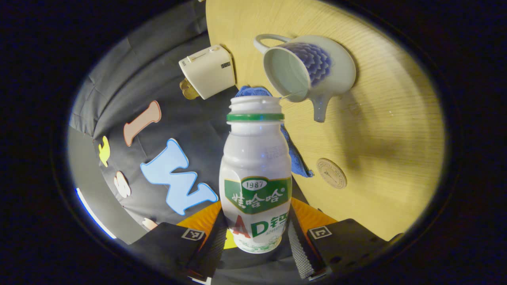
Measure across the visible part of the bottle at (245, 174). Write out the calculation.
True span ≈ 5.0 cm
Edges: (219, 174), (291, 174)
Span in pixels = 291 - 219 = 72 px
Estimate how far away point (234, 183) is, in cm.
7.5
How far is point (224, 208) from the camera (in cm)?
9.0
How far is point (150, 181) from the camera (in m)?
0.48
